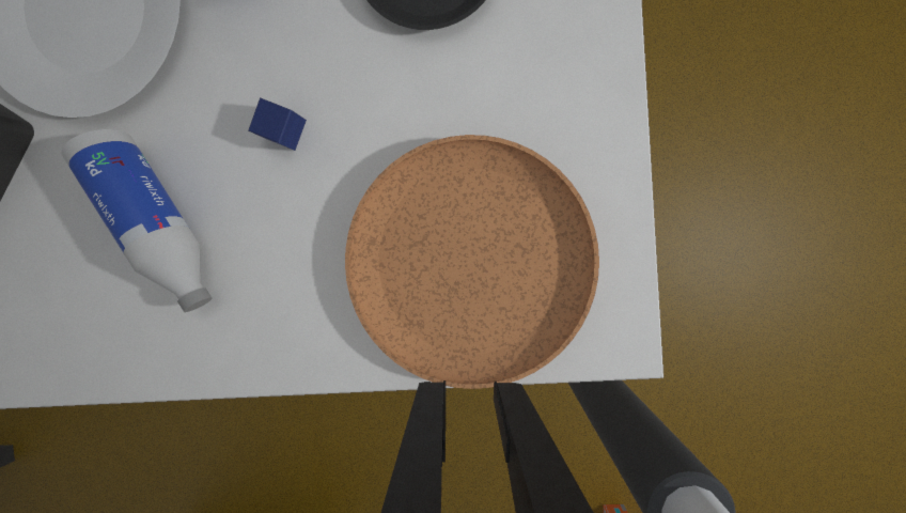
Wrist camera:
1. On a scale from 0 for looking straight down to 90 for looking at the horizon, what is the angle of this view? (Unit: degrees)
5°.
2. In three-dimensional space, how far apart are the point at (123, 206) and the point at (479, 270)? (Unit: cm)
37.7 cm.
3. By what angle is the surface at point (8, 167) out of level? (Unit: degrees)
90°.
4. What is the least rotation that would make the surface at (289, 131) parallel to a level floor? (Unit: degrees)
89°.
